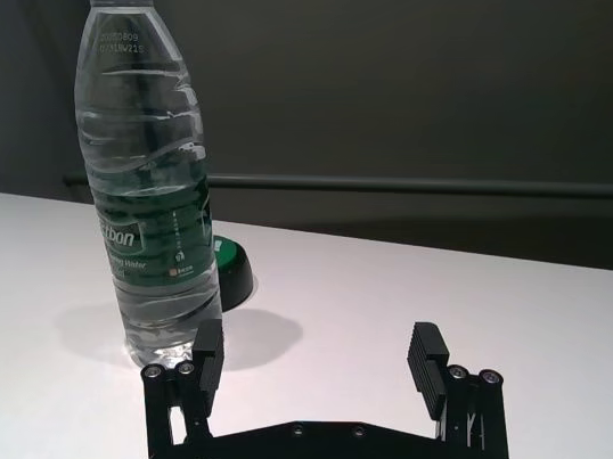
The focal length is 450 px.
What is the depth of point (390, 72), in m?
0.775
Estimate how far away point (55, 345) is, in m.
0.307
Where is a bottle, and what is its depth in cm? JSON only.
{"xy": [137, 107], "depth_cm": 20.9}
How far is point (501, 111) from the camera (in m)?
0.780
